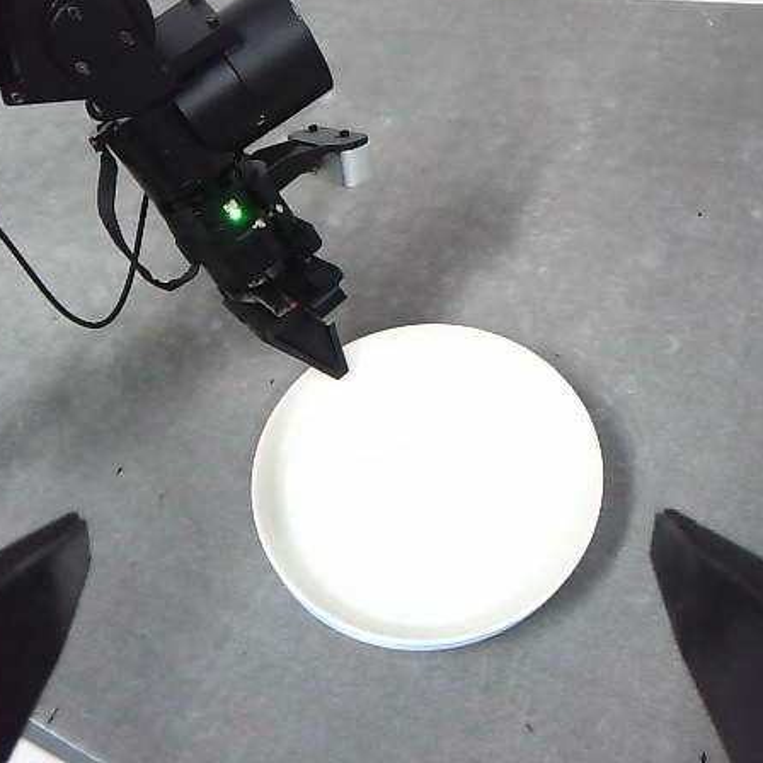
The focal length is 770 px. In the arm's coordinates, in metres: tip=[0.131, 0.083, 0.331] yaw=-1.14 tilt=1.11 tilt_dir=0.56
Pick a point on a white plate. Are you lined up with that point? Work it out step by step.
White plate: pixel (433, 482)
Where the gripper would land if lowered vertically: below the picture
Gap right in the picture ≈ -0.034 m
Gap up in the picture ≈ 0.197 m
Picture right, in the arm's axes = (cos(yaw), sin(yaw)) = (cos(-1.14), sin(-1.14)) = (0.418, -0.909)
Picture up, in the arm's axes = (-sin(yaw), cos(yaw)) = (0.909, 0.418)
Move = gap right × picture right + gap up × picture up = -0.034 × (0.418, -0.909) + 0.197 × (0.909, 0.418) = (0.165, 0.113) m
New position = tip + move = (0.131, 0.083) + (0.165, 0.113) = (0.296, 0.196) m
Distance to move = √(0.165² + 0.113²) = 0.200 m
Lined up (within 0.02 m)? 0.200 ≥ 0.02, so no
